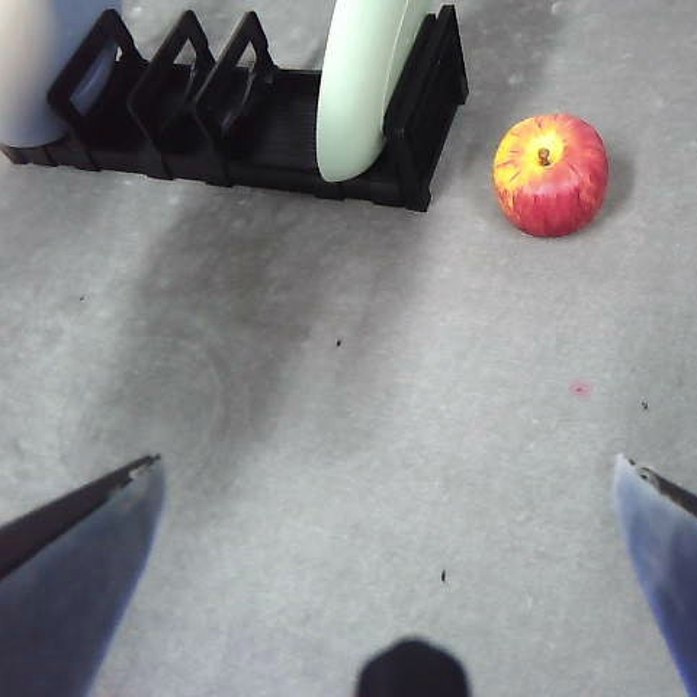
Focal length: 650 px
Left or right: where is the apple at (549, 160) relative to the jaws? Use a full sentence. To line up with the apple at (549, 160), the gripper must shift right.
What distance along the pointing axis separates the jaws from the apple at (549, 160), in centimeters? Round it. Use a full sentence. Moving straight along its axis, the tool tip reaches the level of the apple at (549, 160) after 29 cm.
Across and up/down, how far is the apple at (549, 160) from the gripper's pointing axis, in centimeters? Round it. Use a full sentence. In the end effector's frame, pointing the fingers straight at the apple at (549, 160) calls for a shift of 9 cm to the right and 3 cm up.
